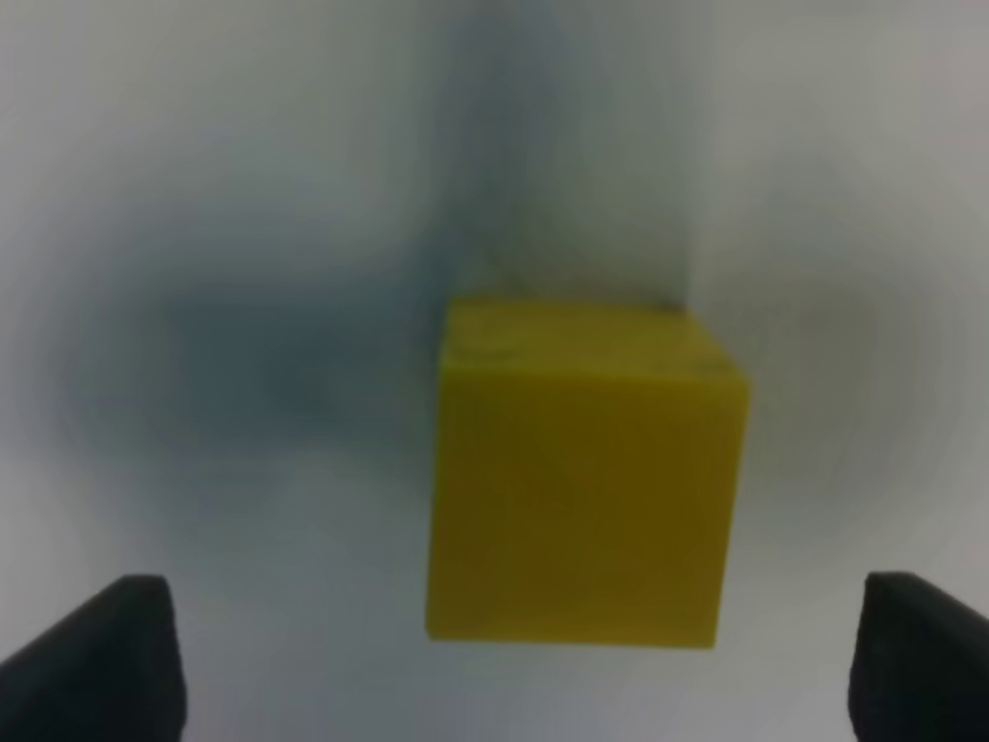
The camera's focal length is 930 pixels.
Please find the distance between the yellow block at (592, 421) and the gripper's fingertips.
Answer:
2.6 centimeters
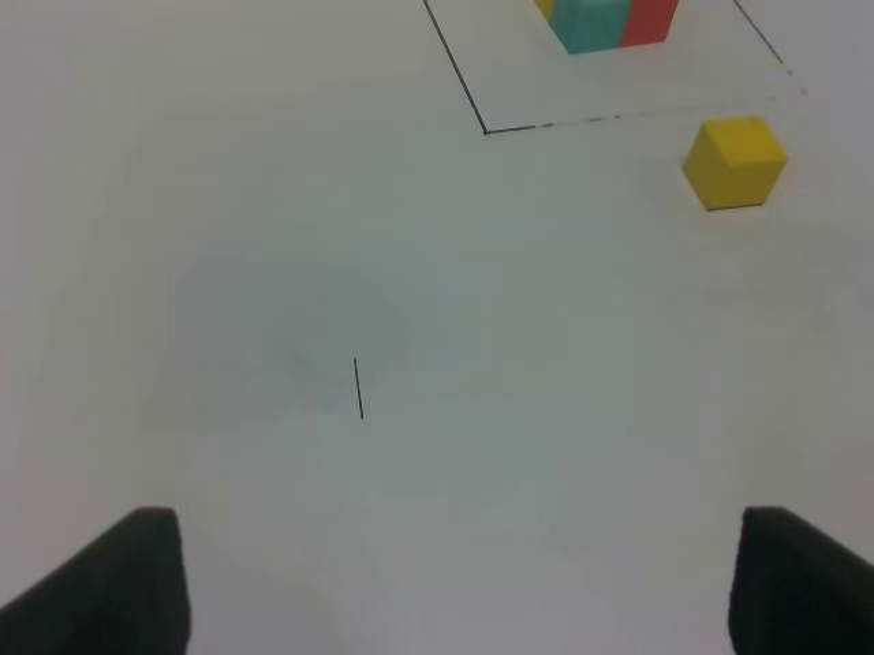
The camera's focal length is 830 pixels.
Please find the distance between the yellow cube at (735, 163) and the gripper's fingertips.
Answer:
41.4 centimeters
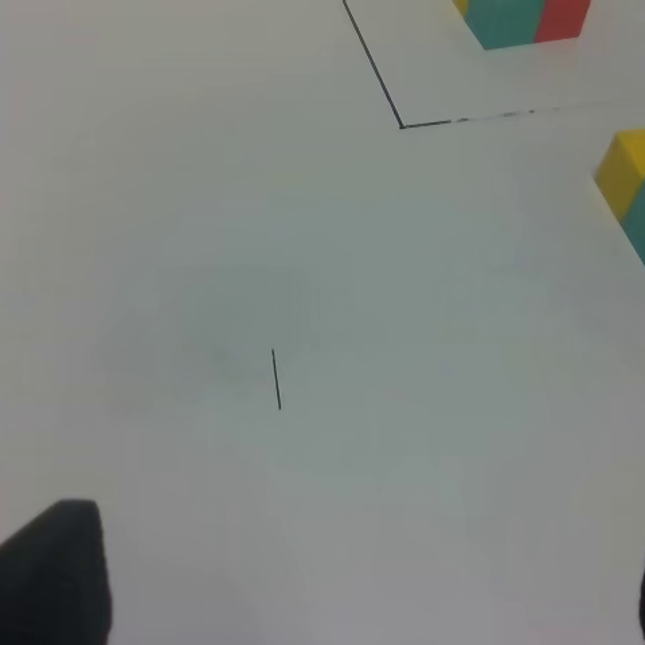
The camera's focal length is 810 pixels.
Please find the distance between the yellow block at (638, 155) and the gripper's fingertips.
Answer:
41.6 centimeters
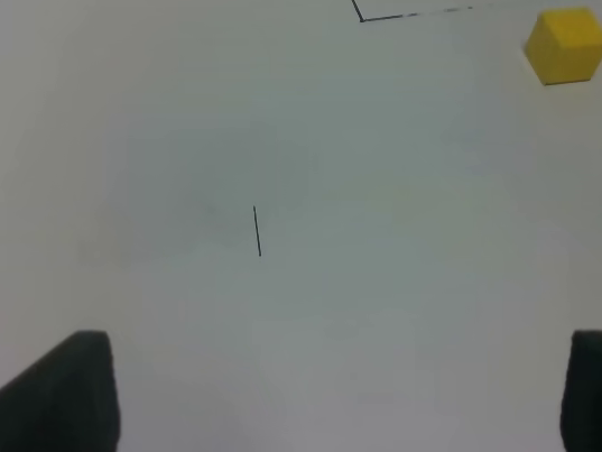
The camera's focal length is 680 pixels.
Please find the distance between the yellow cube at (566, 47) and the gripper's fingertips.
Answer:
41.2 centimeters
